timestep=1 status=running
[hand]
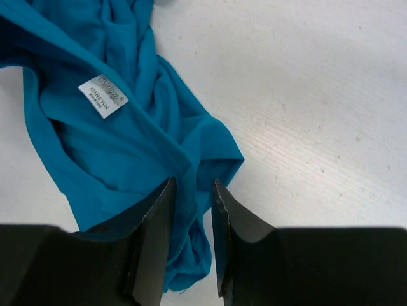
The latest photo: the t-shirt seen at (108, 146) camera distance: 7.1 inches.
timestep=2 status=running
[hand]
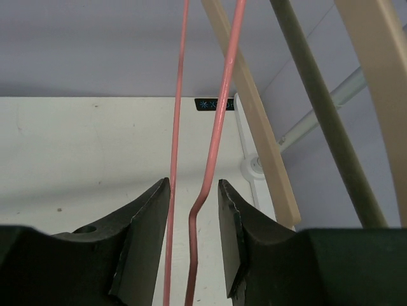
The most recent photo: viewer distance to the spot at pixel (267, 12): 16.4 inches.
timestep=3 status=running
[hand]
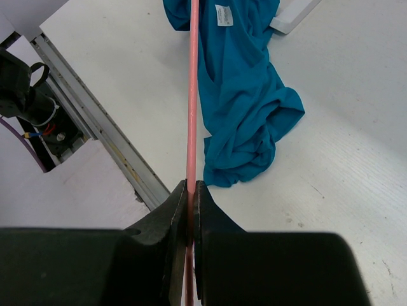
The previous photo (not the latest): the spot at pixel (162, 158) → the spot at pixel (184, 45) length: 8.3 inches.
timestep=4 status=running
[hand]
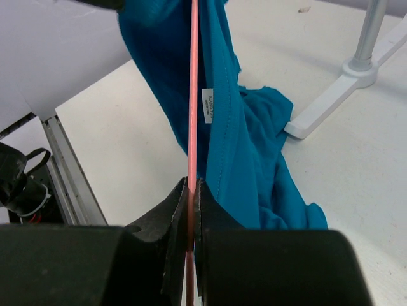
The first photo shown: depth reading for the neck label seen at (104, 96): 6.6 inches.
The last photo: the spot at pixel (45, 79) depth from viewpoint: 25.5 inches.
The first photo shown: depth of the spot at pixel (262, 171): 8.5 inches.
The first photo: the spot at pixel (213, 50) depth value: 9.0 inches.
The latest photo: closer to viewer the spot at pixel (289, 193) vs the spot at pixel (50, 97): The spot at pixel (289, 193).
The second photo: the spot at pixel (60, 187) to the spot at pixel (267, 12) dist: 17.9 inches.
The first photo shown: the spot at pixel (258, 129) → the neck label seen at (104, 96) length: 5.0 inches.
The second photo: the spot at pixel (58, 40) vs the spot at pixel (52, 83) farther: The spot at pixel (52, 83).
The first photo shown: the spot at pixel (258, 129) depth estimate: 8.6 inches.
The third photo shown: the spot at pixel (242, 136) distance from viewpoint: 12.2 inches.
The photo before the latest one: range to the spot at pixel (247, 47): 13.4 inches.
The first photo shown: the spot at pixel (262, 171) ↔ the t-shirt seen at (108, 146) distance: 5.0 inches.
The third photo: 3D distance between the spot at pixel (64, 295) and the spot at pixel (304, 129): 15.1 inches.
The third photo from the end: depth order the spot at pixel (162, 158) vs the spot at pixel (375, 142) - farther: The spot at pixel (162, 158).
